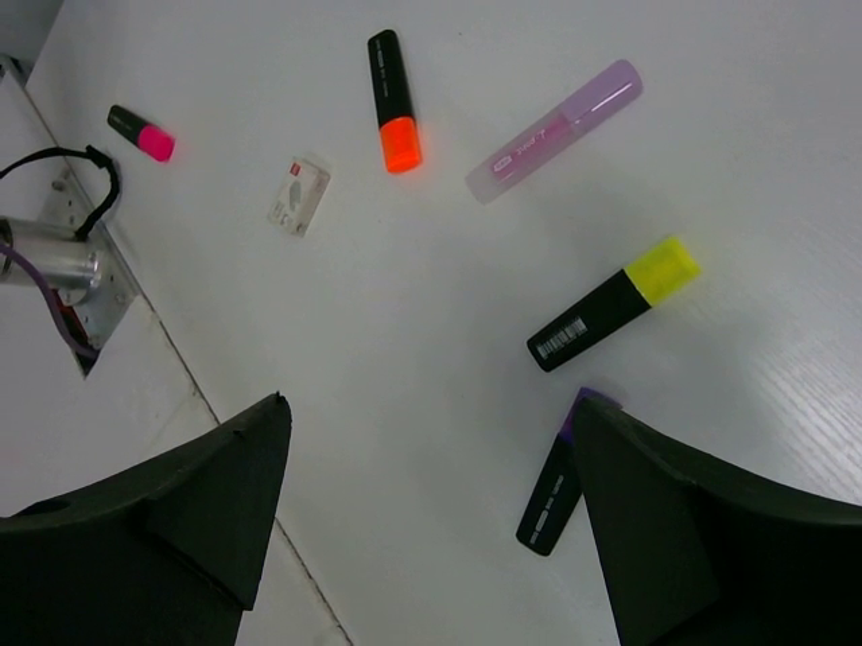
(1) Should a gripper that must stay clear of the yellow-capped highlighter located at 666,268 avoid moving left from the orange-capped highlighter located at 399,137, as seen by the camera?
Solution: No
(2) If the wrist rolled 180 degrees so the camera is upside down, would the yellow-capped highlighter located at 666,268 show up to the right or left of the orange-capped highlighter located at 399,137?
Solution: Left
